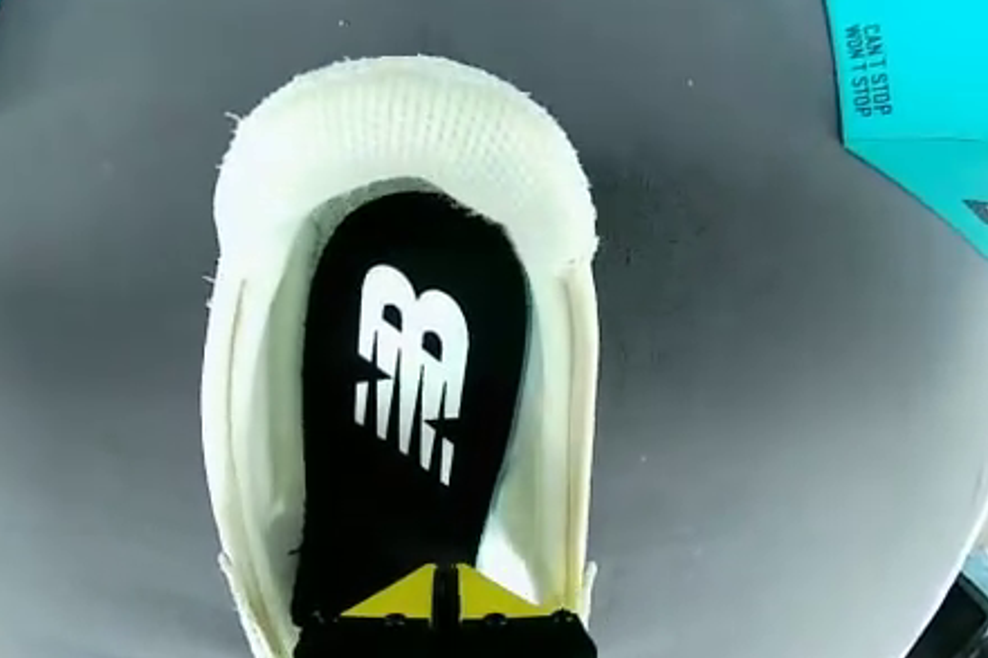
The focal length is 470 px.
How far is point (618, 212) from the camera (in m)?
0.154
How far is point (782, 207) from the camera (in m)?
0.157
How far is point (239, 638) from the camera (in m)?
0.203
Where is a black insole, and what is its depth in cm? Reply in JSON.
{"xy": [414, 340], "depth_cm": 11.9}
